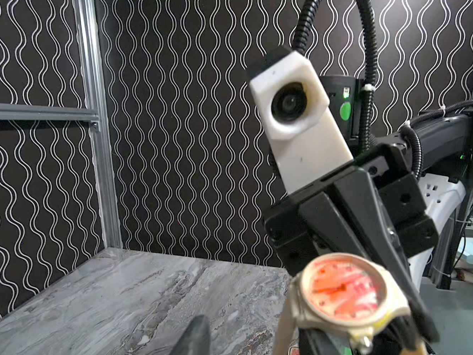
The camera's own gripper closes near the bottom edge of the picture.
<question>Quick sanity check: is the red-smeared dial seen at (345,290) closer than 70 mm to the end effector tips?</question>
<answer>Yes.</answer>
